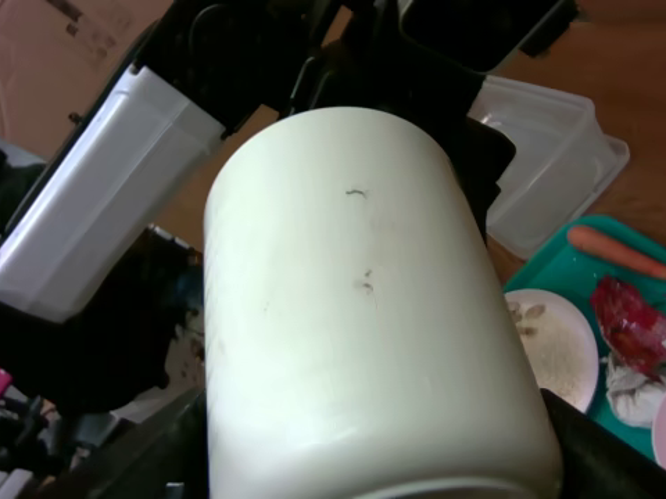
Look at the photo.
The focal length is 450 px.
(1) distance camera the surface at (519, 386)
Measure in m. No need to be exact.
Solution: Close to 0.08 metres.
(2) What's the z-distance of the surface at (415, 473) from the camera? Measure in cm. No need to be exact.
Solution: 7 centimetres.
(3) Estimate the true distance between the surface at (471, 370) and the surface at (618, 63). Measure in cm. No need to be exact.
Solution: Close to 73 centimetres.
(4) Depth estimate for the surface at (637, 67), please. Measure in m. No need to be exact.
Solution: Around 0.58 metres.
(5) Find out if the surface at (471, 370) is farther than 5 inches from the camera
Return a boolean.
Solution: False
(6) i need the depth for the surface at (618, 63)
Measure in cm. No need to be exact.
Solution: It's roughly 61 centimetres from the lens.
